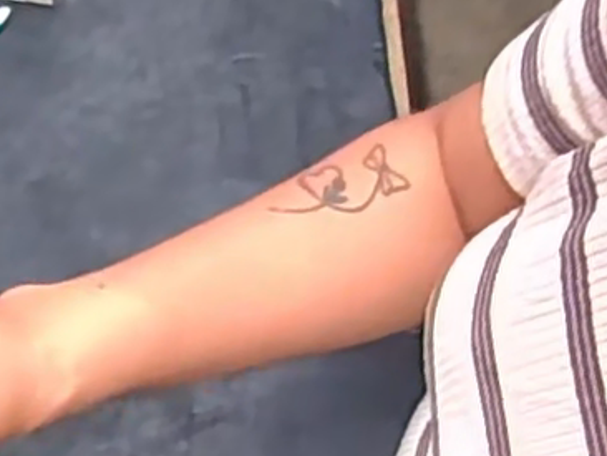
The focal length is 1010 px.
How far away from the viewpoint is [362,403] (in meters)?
0.496

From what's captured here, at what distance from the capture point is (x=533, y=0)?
5.254 ft

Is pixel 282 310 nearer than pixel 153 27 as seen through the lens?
Yes

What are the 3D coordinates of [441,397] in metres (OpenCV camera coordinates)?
(0.042, 0.052, 0.316)

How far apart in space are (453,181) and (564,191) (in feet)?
0.303

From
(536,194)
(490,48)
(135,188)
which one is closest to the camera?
(536,194)

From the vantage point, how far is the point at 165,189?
0.544 m

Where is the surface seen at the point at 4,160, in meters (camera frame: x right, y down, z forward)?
(-0.168, -0.038, 0.557)

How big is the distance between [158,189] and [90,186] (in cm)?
3.8

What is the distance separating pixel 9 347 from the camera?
30.3 cm

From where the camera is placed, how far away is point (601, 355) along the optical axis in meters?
0.265

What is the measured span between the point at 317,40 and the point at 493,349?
32.4 centimetres

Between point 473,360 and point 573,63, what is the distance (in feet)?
0.310

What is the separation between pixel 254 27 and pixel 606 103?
0.321 m

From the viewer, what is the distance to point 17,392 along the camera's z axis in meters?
0.305

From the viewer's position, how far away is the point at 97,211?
537mm

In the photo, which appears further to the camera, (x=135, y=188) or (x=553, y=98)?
(x=135, y=188)

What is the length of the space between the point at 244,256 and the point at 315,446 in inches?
6.38

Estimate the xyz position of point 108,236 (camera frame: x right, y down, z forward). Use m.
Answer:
(-0.104, 0.004, 0.531)

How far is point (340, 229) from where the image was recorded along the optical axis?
37.8 cm

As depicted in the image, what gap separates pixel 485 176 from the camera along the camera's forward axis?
1.218 feet

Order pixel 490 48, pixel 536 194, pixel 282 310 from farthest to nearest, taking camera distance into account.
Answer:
pixel 490 48, pixel 282 310, pixel 536 194

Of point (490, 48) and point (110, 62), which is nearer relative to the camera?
point (110, 62)
